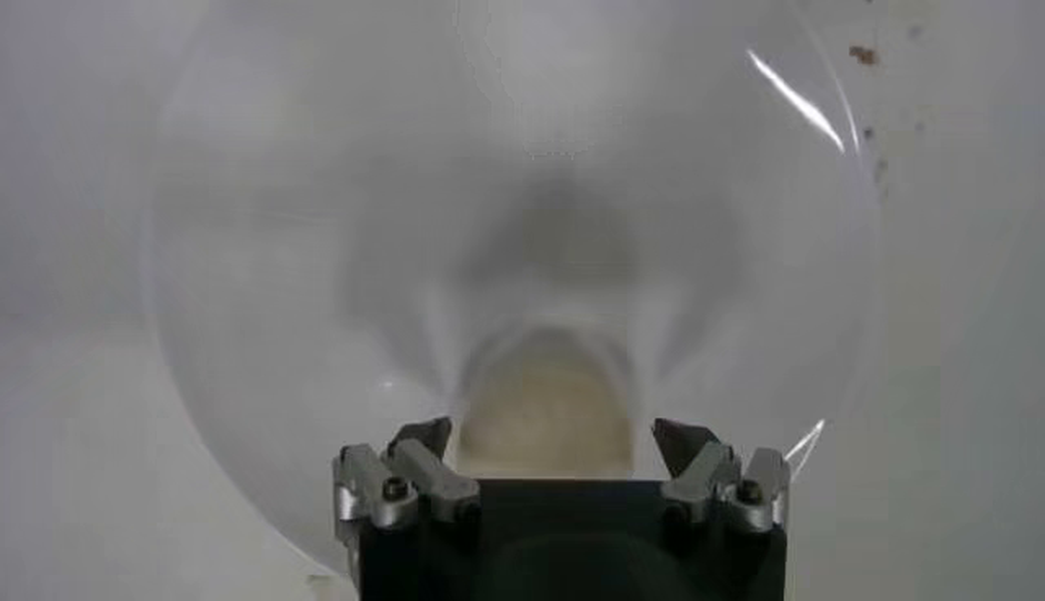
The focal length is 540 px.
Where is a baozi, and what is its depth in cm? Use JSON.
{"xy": [547, 409], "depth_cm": 25.1}
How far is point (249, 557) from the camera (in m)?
0.240
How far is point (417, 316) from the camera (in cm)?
24.3
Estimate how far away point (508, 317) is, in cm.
24.8
